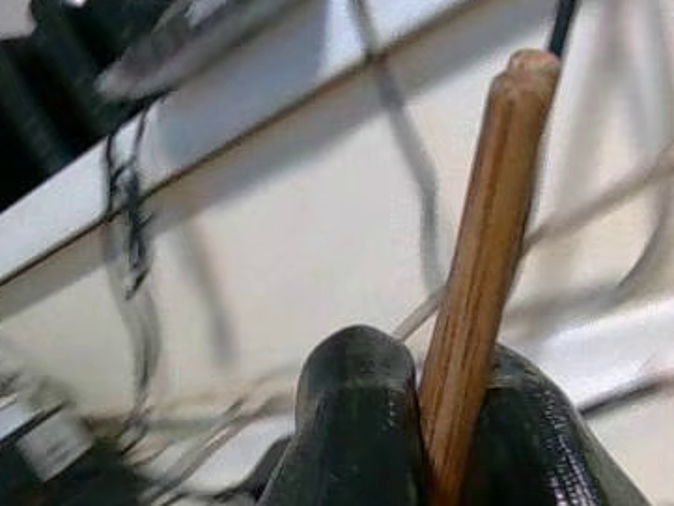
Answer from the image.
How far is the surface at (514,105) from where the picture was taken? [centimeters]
6.5cm
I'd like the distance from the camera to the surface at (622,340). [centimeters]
36.0cm
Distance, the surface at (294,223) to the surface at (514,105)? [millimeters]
367mm
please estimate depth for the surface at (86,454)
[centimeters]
52.1cm
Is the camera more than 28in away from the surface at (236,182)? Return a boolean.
false
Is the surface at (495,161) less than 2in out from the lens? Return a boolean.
false
